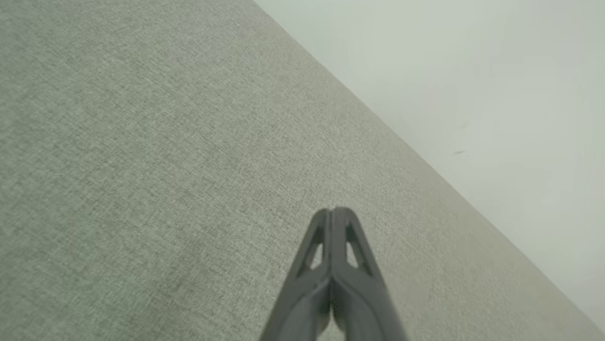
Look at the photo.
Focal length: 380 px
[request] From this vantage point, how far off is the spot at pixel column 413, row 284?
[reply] 25.0 cm
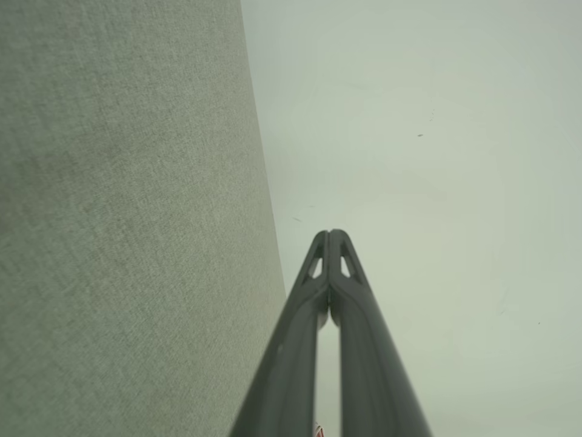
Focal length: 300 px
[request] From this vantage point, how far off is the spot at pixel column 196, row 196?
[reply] 26.1 cm
